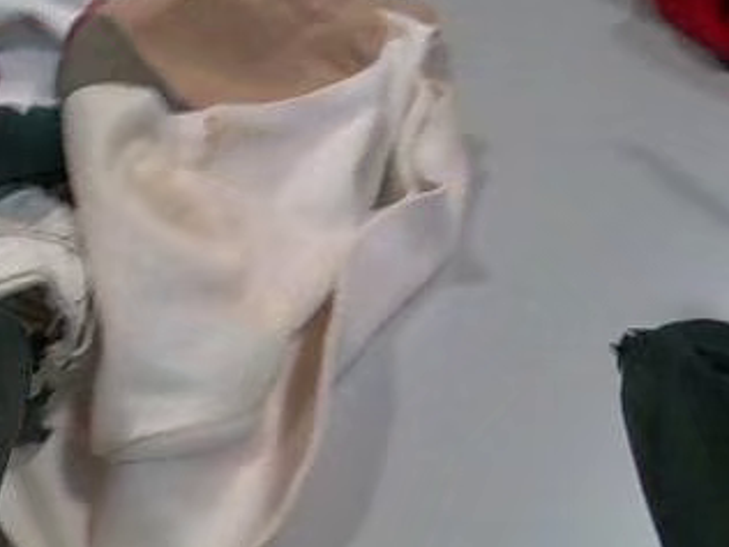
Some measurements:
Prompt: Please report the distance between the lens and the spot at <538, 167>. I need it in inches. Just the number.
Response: 14.9

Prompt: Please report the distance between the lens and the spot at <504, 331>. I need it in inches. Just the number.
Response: 11.4

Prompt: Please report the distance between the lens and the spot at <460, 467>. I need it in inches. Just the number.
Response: 9.5

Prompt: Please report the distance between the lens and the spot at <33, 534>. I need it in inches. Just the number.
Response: 7.9

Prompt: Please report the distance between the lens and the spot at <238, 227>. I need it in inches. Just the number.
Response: 10.2

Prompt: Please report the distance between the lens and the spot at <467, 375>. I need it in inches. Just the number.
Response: 10.7

